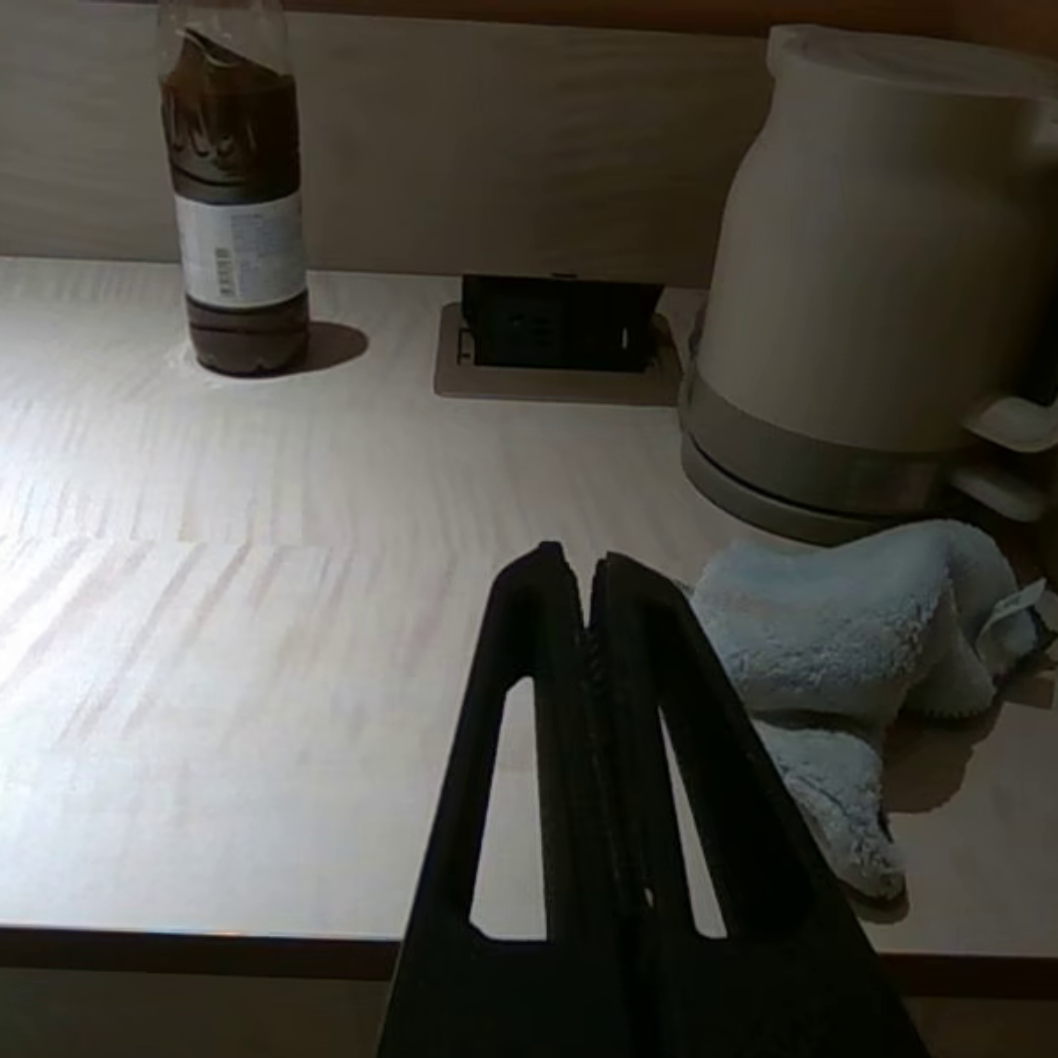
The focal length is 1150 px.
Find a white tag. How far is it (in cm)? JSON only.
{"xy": [237, 240], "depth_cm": 56.0}
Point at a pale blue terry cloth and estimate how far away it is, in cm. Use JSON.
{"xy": [871, 628], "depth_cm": 35.0}
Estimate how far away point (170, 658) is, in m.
0.420
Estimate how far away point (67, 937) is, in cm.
32.1
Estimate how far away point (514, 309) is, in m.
0.636
